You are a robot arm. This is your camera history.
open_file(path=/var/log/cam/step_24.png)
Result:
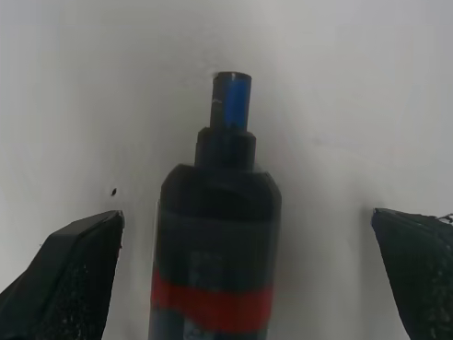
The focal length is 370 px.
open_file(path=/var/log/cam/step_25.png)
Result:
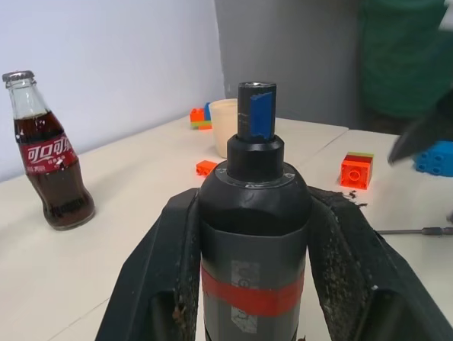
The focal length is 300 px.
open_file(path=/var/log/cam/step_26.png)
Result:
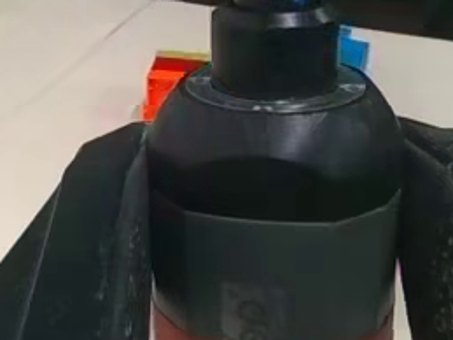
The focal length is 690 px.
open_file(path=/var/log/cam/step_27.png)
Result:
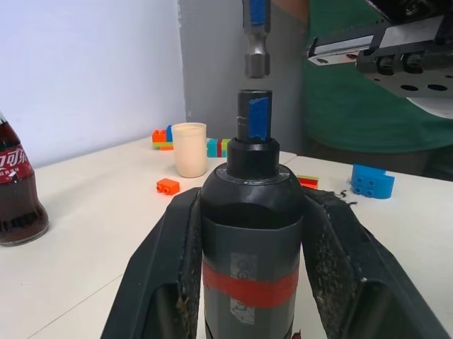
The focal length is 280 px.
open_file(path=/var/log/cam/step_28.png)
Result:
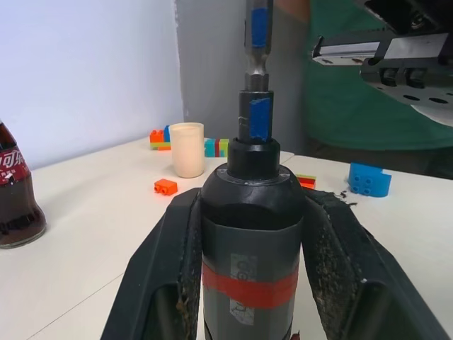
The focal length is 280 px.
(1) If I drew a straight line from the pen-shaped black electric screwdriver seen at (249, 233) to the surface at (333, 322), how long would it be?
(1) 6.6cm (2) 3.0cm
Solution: (2) 3.0cm
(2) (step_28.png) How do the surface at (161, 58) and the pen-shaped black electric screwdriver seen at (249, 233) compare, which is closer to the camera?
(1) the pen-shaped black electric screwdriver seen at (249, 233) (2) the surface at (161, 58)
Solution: (1) the pen-shaped black electric screwdriver seen at (249, 233)
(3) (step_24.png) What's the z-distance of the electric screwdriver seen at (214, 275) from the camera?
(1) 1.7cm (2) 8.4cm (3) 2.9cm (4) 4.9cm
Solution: (2) 8.4cm
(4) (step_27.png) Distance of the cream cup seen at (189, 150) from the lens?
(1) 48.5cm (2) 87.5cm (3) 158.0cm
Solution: (1) 48.5cm
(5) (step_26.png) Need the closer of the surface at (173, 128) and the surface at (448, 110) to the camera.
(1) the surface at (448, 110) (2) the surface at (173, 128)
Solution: (2) the surface at (173, 128)
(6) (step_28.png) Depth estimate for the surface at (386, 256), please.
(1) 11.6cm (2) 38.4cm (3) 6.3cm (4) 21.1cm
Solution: (3) 6.3cm
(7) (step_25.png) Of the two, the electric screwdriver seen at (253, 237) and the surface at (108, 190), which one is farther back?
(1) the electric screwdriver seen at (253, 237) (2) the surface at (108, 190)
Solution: (2) the surface at (108, 190)
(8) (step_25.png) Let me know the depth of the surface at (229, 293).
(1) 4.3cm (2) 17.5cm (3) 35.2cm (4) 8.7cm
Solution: (4) 8.7cm
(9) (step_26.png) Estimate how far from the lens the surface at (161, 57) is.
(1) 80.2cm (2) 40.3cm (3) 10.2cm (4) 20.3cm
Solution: (2) 40.3cm
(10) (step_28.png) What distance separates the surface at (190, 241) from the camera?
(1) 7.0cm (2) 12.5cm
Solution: (1) 7.0cm
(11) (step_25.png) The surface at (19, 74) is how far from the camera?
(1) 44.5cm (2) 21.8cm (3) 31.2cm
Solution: (3) 31.2cm
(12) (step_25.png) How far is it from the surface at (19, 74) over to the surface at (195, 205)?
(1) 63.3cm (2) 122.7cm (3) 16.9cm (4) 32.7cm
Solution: (4) 32.7cm
